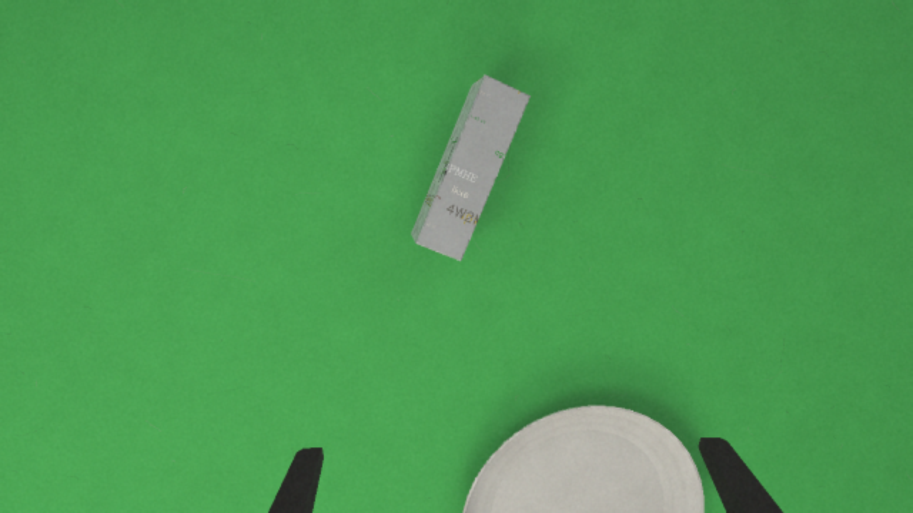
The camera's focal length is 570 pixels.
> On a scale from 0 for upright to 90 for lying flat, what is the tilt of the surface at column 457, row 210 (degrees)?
90°
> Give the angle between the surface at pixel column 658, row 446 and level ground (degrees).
22°
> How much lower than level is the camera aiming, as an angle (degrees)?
78°
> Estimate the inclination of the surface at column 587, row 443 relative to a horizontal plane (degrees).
0°
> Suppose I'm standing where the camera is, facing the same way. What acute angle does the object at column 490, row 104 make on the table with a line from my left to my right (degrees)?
67°
